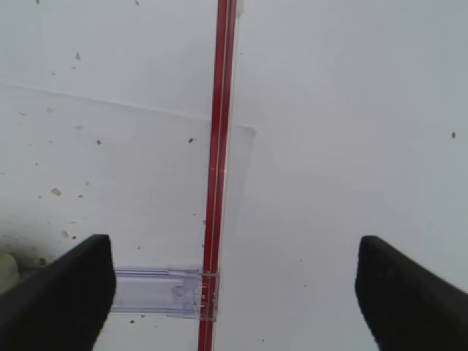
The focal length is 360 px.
Q: In the camera on the hand, the red strip is how much up or down from the gripper center line, in centimetres?
A: 8.0 centimetres up
Q: Tell me how much farther the gripper must advance to line up with the red strip. I need it in centimetres.
A: ~12.4 centimetres
